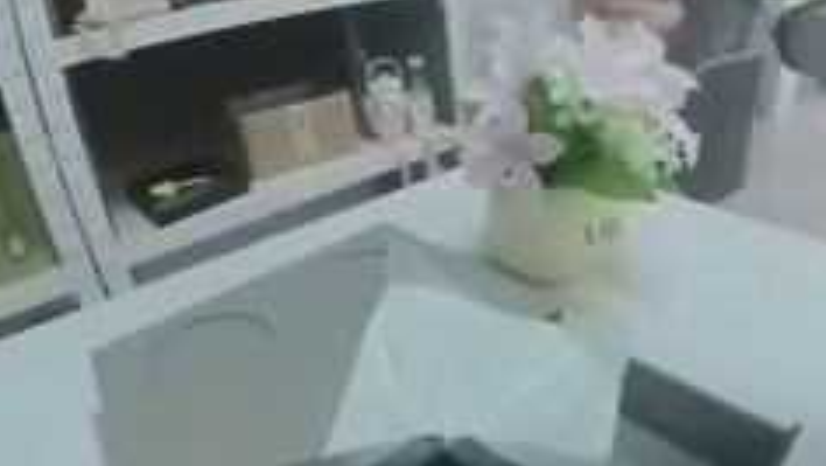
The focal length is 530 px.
<question>how long is the flower vase actually, not in the image
(A) 33.7 cm
(B) 10.9 cm
(C) 19.2 cm</question>
<answer>B</answer>
